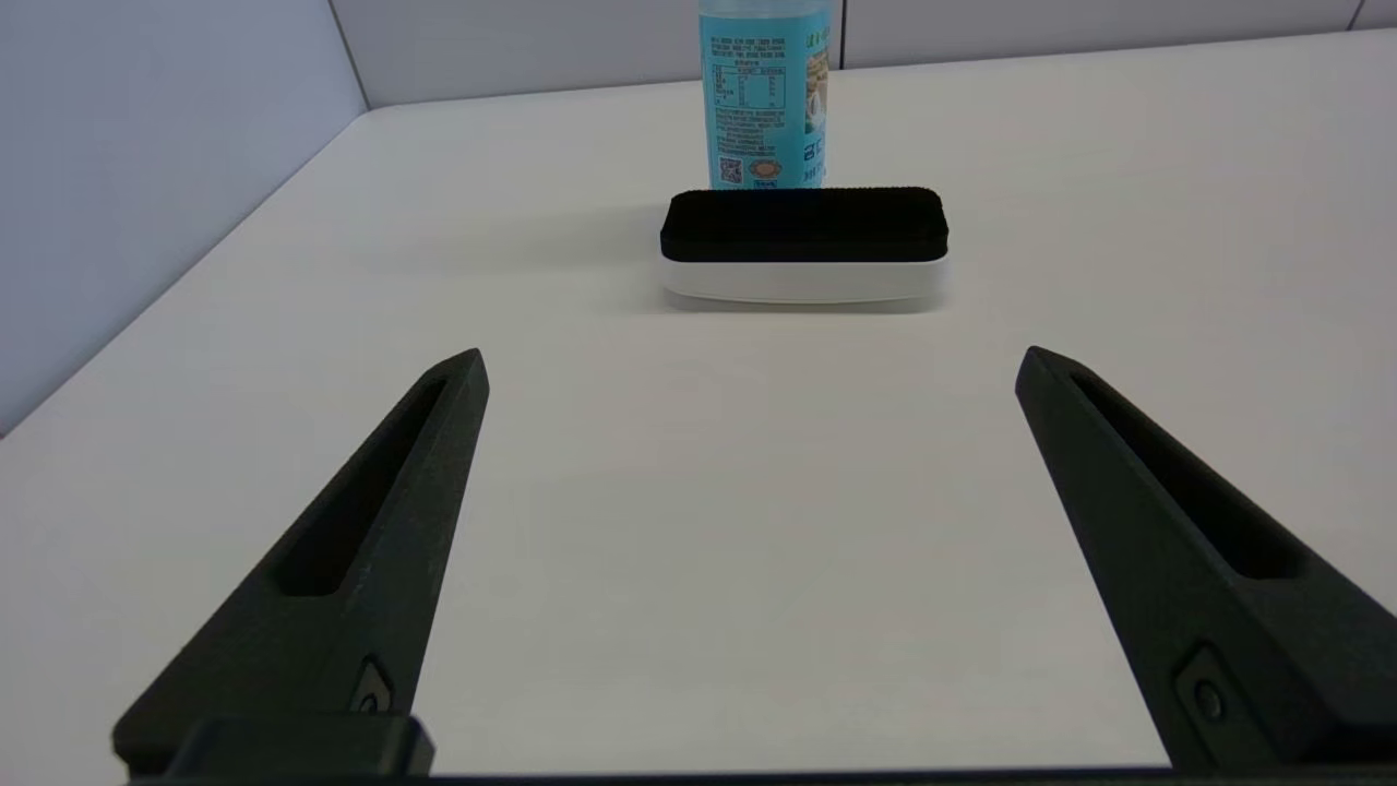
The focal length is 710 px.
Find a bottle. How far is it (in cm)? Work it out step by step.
Location: (764, 36)
Edge pixels: (704, 94), (826, 94)
Apparent span = 826 - 704 = 122 px
True span ≈ 5.8 cm
Distance from the camera = focal length * true span / apparent span = 710 * 5.8 / 122 = 33.8 cm
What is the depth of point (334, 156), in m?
0.522
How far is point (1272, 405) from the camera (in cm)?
25.4
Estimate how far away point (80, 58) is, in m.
0.344
